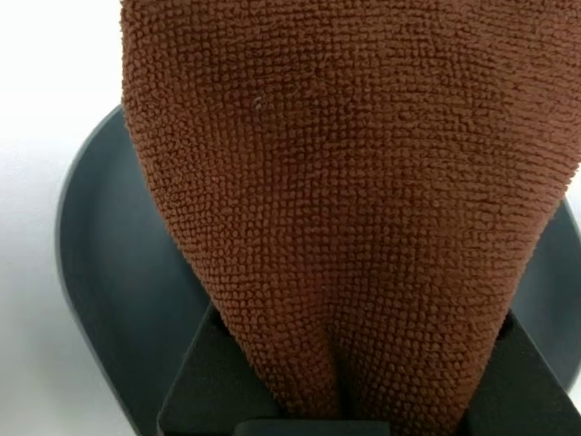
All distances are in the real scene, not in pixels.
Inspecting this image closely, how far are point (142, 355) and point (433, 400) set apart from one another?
0.096 metres

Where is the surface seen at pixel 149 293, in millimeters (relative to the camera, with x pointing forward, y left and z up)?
(137, 41, -22)

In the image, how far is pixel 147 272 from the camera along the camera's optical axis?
137mm

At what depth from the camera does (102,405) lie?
139mm

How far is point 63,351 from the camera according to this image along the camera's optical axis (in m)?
0.138

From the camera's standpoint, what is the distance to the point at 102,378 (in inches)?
5.50

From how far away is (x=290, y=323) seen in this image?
0.224ft

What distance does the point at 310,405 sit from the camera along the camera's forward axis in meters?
0.070

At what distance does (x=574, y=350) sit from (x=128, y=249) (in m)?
0.154

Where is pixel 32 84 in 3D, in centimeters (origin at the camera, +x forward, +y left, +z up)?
(13.9, 7.7, 4.0)

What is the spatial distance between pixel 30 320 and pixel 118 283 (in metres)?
0.028

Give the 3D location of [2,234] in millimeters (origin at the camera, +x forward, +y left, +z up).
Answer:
(136, 84, -5)

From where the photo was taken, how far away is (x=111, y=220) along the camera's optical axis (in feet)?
0.444

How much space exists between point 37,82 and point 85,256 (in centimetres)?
5.4

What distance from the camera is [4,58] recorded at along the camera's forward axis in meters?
0.137

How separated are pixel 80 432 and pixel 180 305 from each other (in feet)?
0.157

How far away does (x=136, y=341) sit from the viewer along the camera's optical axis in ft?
0.446
